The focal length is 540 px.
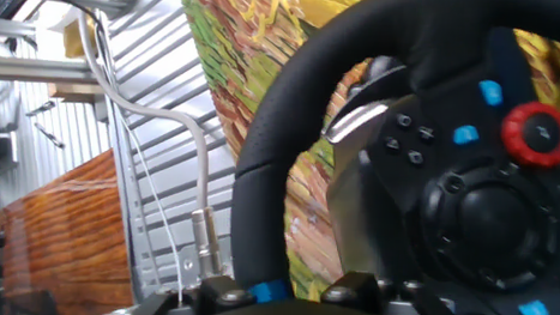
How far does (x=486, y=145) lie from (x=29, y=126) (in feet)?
3.913

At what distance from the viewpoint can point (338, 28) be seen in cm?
29.1

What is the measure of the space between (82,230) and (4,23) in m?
0.518

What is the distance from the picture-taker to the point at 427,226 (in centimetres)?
29.1

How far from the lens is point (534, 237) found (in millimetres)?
286

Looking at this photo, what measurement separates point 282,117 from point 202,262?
0.407m

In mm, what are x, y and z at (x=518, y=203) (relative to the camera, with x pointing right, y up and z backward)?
(127, -24, -288)

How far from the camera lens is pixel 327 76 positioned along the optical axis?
0.951ft

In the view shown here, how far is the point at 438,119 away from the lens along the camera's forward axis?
0.296m

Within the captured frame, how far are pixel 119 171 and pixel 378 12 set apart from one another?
2.202 ft

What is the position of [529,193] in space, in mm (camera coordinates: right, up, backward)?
(134, -19, -289)

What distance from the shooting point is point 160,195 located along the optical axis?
0.801 metres

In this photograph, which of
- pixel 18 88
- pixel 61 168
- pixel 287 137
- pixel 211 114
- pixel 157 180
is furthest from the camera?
pixel 18 88

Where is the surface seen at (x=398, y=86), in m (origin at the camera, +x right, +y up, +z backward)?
(0.075, 0.045, -0.337)

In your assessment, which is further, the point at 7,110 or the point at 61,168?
the point at 7,110

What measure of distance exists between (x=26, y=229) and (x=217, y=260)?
819mm

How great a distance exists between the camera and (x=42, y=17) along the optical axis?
3.738 ft

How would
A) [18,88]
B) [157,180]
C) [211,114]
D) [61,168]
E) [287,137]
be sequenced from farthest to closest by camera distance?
[18,88] → [61,168] → [157,180] → [211,114] → [287,137]

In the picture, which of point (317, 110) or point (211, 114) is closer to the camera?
point (317, 110)

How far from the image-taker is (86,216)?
1.081 metres

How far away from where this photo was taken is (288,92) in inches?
11.19

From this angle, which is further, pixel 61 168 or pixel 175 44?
pixel 61 168

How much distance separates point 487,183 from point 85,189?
934 millimetres
